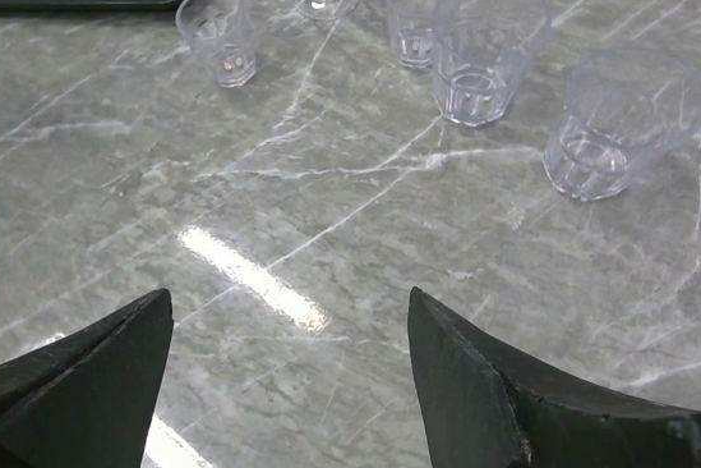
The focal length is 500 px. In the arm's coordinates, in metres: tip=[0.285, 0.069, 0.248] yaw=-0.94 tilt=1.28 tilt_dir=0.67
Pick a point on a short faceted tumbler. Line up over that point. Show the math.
Short faceted tumbler: pixel (489, 22)
Where the gripper would land: (347, 394)
Error right in the image ~ 0.144 m
Error up in the image ~ 0.329 m
Image right, in the arm's axes = (cos(yaw), sin(yaw)) = (cos(-0.94), sin(-0.94)) = (0.590, -0.808)
Image up, in the arm's axes = (-sin(yaw), cos(yaw)) = (0.808, 0.590)
Move = error right * image right + error up * image up = 0.144 * (0.590, -0.808) + 0.329 * (0.808, 0.590) = (0.351, 0.078) m
New position = tip + move = (0.285, 0.069) + (0.351, 0.078) = (0.636, 0.147) m
Length of the move = sqrt(0.351**2 + 0.078**2) = 0.360 m
Lined up already (within 0.02 m)? 0.360 >= 0.02, so no
